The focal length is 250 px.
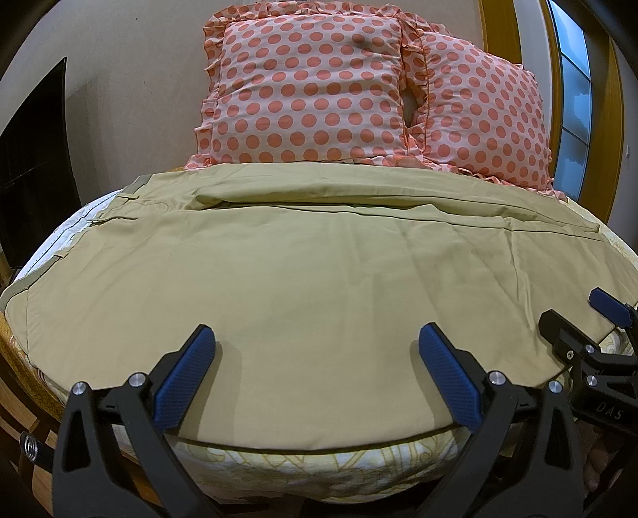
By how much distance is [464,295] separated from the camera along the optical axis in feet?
0.44

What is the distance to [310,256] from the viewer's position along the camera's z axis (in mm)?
174

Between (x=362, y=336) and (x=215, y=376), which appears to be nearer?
(x=215, y=376)

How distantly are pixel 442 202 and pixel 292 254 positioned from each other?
0.18 m

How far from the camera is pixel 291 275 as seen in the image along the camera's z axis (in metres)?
0.15

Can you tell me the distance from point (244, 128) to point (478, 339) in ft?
1.59

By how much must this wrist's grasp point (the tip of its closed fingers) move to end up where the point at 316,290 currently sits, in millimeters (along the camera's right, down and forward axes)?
(-1, -18, 13)

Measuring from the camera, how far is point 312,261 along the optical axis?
6.62 inches

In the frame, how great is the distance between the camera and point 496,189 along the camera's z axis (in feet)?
1.10

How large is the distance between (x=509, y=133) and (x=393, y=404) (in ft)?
1.94

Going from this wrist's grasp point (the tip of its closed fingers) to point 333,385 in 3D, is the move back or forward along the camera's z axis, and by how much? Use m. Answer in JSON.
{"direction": "back", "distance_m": 0.036}

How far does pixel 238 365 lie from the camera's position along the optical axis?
0.10 meters

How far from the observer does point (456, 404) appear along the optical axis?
68 mm

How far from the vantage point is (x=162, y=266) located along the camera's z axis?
16.1 centimetres

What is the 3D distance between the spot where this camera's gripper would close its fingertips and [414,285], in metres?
0.07

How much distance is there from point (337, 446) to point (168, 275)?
152 mm

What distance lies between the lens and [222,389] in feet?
0.30

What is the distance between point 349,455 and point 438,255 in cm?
14.9

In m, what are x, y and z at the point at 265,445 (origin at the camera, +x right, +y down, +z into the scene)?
(-0.020, 0.069, 0.072)

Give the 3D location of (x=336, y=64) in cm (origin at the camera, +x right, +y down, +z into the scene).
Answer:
(3.6, -39.9, 37.5)

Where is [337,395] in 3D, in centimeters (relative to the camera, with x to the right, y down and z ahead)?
(0.8, 5.5, 9.0)

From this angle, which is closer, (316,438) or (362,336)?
(316,438)

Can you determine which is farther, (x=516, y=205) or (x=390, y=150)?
(x=390, y=150)

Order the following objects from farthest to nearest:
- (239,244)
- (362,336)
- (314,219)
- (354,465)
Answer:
(314,219) → (239,244) → (362,336) → (354,465)

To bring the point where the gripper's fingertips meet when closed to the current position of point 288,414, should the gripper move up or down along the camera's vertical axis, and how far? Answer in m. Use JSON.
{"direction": "down", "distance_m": 0.026}

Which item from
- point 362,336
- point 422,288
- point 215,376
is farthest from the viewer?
point 422,288

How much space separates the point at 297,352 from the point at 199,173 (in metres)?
0.40
